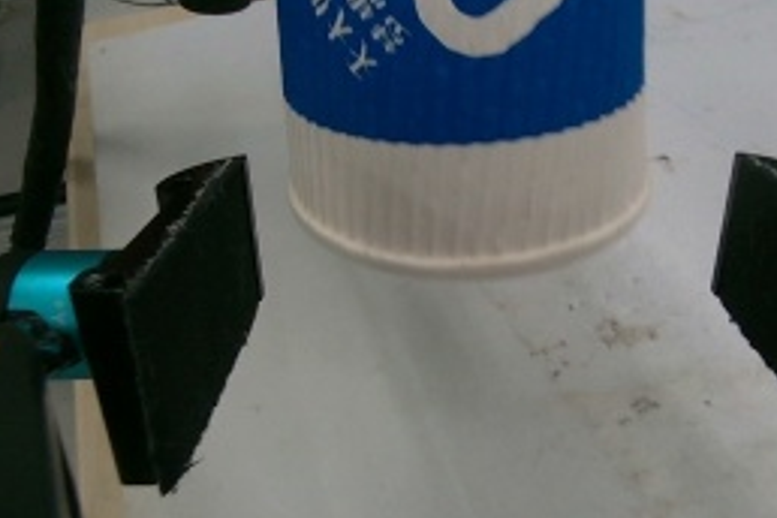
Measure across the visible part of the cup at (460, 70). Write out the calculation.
Actual span ≈ 6.1 cm
Edge pixels: (285, 75), (644, 66)
Span in the image = √((644 - 285)² + (75 - 66)²) = 359 px
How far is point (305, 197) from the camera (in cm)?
11.1
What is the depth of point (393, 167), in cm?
10.8
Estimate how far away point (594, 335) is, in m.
0.241
